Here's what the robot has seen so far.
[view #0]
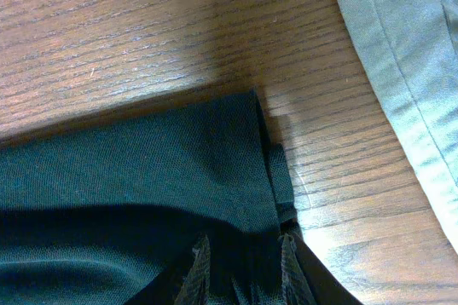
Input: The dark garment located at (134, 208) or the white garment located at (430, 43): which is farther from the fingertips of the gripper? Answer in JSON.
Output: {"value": "white garment"}
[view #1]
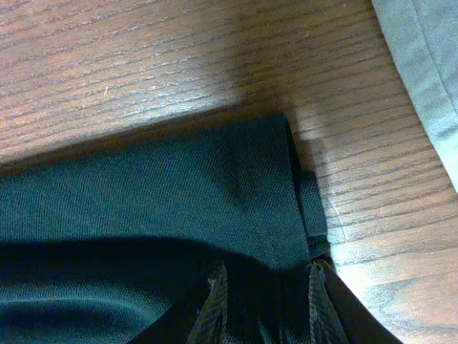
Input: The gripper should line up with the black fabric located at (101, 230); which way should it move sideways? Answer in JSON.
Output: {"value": "left"}
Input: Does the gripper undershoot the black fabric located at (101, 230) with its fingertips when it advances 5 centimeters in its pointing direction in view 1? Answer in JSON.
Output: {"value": false}
